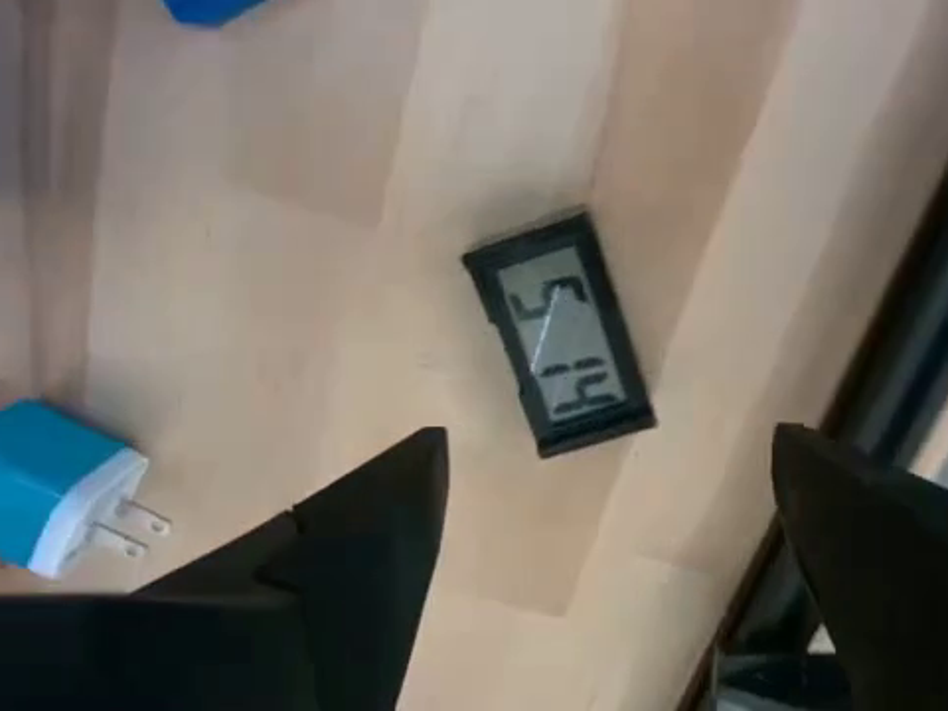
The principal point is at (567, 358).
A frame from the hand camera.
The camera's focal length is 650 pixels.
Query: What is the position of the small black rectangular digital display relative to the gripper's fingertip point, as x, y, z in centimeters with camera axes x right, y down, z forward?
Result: (-1.1, -2.3, 6.6)
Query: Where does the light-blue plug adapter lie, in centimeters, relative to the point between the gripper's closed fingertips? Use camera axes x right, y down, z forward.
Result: (-15.4, 1.8, 6.3)
